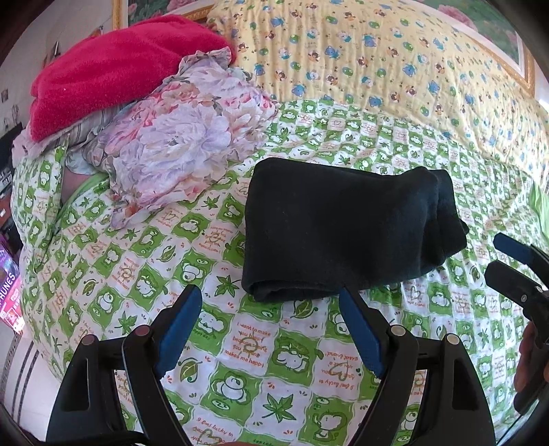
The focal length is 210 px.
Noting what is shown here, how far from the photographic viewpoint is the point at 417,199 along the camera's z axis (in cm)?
17.4

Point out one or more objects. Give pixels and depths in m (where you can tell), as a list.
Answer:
- yellow quilt (394, 58)
- green-and-white patterned bedspread (144, 274): 0.196 m
- black pants (339, 230): 0.174 m
- red blanket (120, 68)

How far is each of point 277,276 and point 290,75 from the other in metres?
0.504

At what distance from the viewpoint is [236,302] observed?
0.188 meters

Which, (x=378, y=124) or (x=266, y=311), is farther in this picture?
(x=378, y=124)

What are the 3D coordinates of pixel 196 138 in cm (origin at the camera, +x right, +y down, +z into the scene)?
(-12.7, -15.9, 32.5)

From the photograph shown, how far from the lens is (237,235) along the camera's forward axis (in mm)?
244

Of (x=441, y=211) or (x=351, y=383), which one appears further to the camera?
(x=441, y=211)

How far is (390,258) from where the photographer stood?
0.161 meters

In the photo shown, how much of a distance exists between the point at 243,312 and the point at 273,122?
414mm

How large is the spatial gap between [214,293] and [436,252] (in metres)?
0.229

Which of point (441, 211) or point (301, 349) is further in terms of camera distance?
point (441, 211)

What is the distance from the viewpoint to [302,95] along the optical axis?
45.5cm

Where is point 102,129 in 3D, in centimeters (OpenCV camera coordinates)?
(-31.6, -18.9, 27.0)

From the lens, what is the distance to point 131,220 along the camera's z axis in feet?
0.822

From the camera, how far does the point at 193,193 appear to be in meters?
0.289

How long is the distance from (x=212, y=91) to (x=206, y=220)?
0.301 m

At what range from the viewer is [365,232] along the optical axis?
169mm
